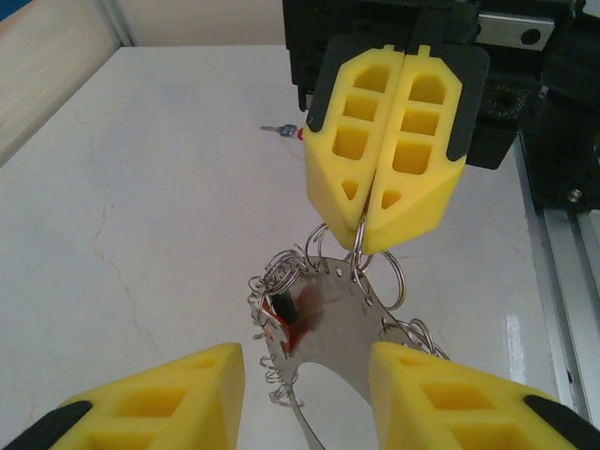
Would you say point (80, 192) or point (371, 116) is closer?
point (371, 116)

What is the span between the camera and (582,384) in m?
0.28

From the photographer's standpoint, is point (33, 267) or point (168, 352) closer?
point (168, 352)

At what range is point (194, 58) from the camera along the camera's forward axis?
0.68m

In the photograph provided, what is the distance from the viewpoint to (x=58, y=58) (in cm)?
65.2

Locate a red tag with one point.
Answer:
(291, 333)

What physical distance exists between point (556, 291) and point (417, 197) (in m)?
0.30

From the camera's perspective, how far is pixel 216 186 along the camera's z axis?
461mm

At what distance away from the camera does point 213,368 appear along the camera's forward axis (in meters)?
0.08

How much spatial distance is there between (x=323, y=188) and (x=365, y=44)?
5.1 centimetres

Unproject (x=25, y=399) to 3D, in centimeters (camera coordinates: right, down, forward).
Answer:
(-24.3, 15.5, 32.3)

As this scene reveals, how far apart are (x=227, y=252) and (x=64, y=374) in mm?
185

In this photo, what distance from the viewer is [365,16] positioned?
13.1 centimetres

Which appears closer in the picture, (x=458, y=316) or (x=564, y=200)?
(x=458, y=316)

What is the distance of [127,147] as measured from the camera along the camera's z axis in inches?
21.00

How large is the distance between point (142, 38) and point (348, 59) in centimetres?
83.0

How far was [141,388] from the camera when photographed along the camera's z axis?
0.07 metres

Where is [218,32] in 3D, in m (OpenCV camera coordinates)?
(-0.165, -0.388, 0.740)

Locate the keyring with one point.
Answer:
(342, 323)
